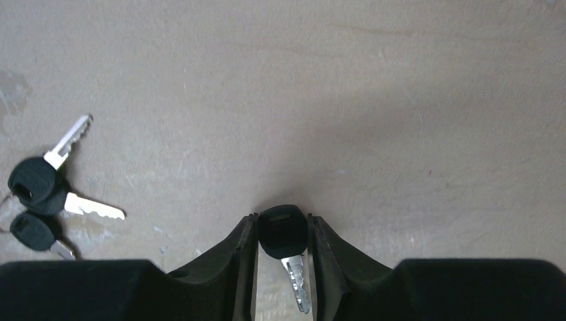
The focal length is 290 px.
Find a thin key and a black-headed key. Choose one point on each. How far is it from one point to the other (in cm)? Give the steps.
Thin key: at (55, 156), depth ≈ 14.5 cm
Black-headed key: at (34, 180), depth ≈ 14.2 cm
Gap in the image plane ≈ 1.5 cm
Depth gap = 14.5 - 14.2 = 0.3 cm
Total distance = √(gap in the image plane² + depth gap²) = √(1.5² + 0.3²) = 1.5 cm
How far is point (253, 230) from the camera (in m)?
0.117
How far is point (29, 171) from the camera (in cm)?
14.2
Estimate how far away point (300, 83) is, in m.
0.138
